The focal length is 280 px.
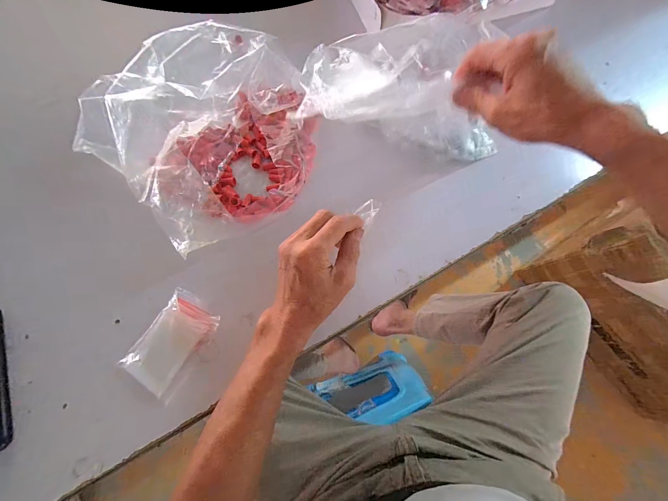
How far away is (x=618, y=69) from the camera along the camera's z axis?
110.4 centimetres

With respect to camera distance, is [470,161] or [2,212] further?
[2,212]

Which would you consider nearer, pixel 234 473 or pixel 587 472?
pixel 234 473

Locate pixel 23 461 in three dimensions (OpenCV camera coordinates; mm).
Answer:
(-377, 256, 343)

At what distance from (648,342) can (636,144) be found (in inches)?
38.81

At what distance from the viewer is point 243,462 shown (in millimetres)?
263

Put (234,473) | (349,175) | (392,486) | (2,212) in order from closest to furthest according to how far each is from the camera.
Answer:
(234,473), (392,486), (349,175), (2,212)

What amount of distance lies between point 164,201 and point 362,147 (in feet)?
0.933

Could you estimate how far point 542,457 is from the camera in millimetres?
402

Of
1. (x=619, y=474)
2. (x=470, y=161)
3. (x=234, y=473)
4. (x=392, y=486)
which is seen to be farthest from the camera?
(x=619, y=474)

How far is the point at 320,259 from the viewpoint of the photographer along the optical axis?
0.265 meters

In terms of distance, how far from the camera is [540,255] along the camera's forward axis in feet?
3.829

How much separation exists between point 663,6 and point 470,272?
3.419ft

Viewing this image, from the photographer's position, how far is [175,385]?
0.316 m

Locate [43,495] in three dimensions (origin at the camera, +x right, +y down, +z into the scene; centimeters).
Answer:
(-39.6, 33.4, 38.6)

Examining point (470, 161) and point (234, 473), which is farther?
point (470, 161)

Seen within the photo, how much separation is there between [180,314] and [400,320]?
2.027 feet

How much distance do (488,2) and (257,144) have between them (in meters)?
0.398

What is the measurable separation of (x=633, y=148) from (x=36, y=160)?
1177mm

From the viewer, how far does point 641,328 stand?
81.4 cm

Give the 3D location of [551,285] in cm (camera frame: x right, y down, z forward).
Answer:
(43.0, 6.9, 55.8)

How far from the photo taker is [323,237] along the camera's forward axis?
0.266 meters

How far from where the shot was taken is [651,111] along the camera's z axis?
3.616 feet
